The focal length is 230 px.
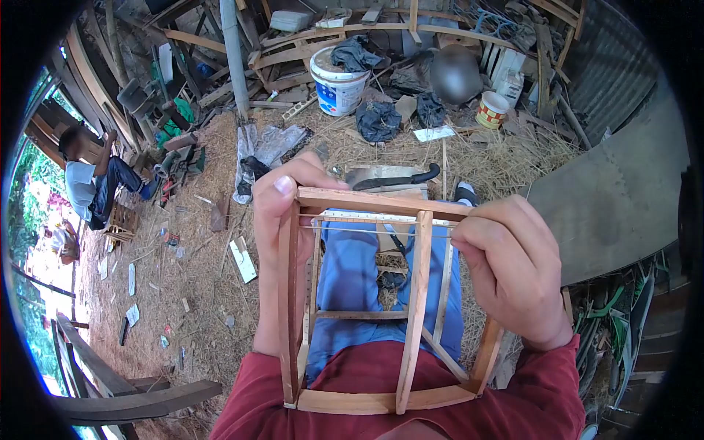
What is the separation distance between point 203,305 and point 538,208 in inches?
65.23

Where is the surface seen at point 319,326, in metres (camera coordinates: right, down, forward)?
(-0.072, 0.223, 0.448)

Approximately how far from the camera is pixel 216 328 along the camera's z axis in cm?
84.1

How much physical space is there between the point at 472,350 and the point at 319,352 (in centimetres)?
71.3

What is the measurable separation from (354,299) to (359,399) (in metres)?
0.296

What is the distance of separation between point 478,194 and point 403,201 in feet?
3.293

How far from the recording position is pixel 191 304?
0.882 metres

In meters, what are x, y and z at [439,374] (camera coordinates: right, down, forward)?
(0.122, 0.213, 0.248)

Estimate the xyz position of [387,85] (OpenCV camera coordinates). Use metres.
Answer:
(0.220, -0.882, 1.242)

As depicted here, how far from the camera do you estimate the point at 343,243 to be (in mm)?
507

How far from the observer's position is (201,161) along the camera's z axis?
1.079m

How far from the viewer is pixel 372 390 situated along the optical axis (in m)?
0.226

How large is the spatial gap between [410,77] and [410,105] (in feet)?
0.779

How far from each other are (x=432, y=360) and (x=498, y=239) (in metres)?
0.300

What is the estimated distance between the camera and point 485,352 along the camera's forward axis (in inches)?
7.43

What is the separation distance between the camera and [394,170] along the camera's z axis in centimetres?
83.4

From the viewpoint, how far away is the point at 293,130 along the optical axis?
114.3cm

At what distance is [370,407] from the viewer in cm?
17.1
